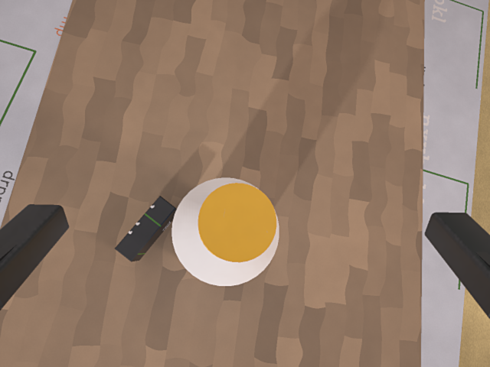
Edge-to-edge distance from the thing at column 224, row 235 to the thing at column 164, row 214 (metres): 0.011 metres
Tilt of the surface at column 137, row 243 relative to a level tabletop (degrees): 0 degrees
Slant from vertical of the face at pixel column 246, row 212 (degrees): 90 degrees
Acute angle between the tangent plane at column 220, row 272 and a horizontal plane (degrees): 64 degrees
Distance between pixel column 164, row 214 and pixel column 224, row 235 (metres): 0.134 metres
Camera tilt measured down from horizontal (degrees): 75 degrees
